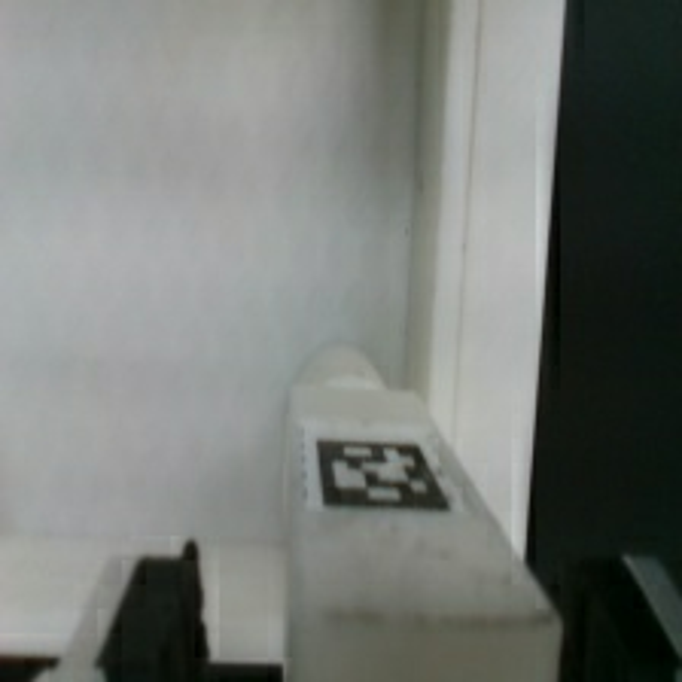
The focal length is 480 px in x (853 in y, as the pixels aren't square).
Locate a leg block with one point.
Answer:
(391, 503)

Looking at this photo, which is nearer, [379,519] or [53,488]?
[379,519]

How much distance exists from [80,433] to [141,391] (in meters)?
0.018

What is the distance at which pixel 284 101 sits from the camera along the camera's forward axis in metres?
0.137

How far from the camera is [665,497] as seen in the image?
0.528ft

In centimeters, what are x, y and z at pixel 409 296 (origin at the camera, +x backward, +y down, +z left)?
(-14.5, -0.7, -1.9)

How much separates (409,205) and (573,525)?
8.1cm

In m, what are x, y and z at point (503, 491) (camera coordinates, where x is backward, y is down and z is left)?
(-0.123, 0.022, -0.040)

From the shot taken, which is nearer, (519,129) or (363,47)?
(519,129)

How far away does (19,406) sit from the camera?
13.6 cm

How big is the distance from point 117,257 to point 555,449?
0.450 ft

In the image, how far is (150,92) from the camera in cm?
13.3

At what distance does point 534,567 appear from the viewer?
15.8cm

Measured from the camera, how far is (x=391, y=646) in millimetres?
55

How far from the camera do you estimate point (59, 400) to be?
13.7cm

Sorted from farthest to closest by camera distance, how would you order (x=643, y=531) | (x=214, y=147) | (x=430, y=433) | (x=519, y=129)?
1. (x=643, y=531)
2. (x=214, y=147)
3. (x=519, y=129)
4. (x=430, y=433)

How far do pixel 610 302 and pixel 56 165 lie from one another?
165 mm

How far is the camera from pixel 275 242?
140 millimetres
